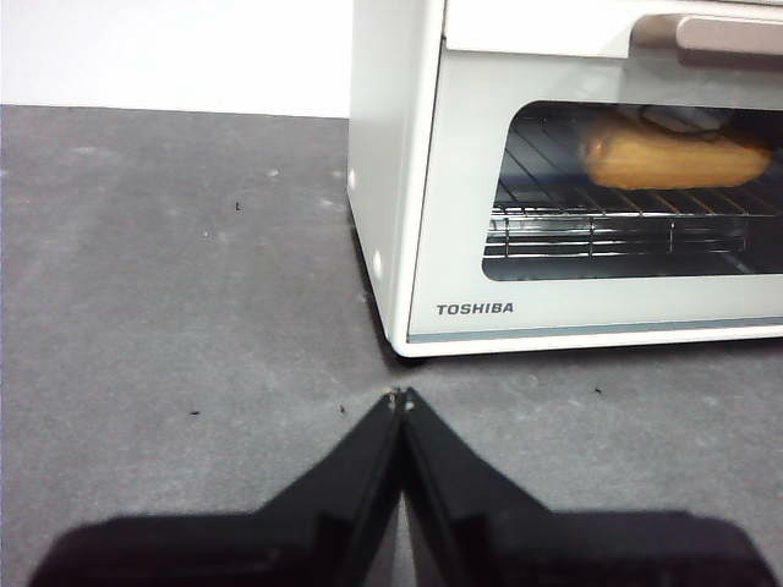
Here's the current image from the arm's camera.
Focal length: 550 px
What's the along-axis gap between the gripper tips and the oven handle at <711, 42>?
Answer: about 10.7 cm
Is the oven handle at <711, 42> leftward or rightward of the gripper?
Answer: right
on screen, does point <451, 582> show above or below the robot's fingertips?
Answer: below
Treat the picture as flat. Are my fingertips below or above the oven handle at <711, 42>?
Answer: below
